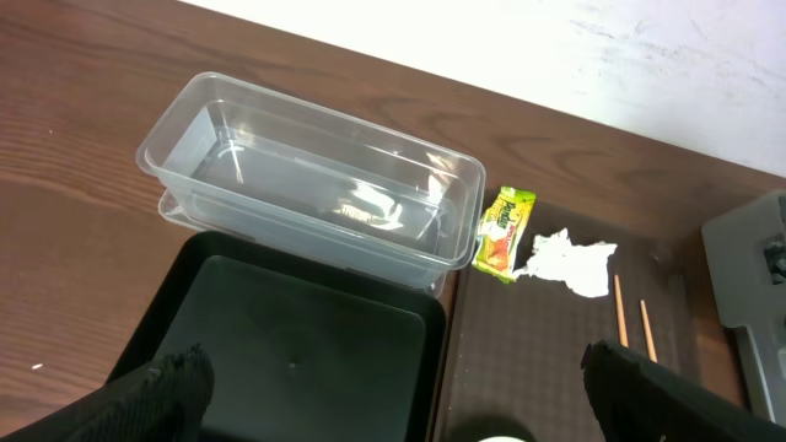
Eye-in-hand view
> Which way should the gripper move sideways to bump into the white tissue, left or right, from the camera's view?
right
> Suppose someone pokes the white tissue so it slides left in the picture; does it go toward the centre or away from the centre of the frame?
toward the centre
